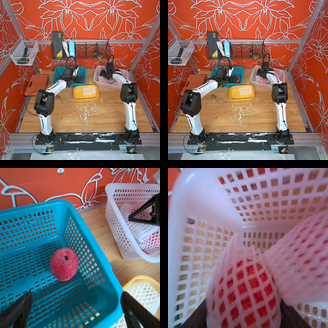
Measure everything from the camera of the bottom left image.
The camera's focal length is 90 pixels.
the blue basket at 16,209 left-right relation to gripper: left
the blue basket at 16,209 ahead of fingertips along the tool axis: 5.8 in
